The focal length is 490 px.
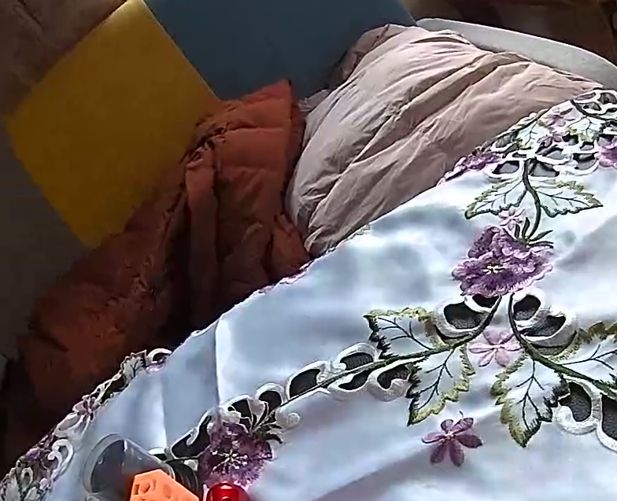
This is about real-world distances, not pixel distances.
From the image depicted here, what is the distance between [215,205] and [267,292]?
24.1 cm

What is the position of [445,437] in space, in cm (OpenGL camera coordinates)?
(6.9, -9.1, -22.1)

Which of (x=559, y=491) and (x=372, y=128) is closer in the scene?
(x=559, y=491)

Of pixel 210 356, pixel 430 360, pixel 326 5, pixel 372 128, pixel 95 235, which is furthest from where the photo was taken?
pixel 95 235

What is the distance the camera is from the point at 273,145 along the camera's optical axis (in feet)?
2.10

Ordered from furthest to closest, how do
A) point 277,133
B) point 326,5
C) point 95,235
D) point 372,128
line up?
point 95,235, point 326,5, point 277,133, point 372,128

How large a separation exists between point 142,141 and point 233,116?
256 millimetres

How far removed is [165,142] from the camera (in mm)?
852

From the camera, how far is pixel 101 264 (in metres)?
0.80

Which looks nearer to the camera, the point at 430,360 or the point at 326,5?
the point at 430,360

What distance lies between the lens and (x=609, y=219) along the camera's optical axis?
26.9 centimetres

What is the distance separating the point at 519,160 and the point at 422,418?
0.23m

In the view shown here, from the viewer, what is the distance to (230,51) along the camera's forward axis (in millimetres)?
817

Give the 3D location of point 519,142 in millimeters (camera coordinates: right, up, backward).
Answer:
(180, 104, -392)

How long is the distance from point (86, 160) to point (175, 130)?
0.18 meters

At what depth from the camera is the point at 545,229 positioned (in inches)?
11.56

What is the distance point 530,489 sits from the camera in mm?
178

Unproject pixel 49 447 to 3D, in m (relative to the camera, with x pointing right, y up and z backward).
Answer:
(-0.267, -0.184, -0.412)

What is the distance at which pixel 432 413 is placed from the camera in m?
0.24

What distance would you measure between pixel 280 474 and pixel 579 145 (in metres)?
0.33

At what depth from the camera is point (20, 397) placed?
82.6 centimetres

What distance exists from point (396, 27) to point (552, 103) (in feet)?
1.44

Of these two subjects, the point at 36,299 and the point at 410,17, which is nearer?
the point at 410,17
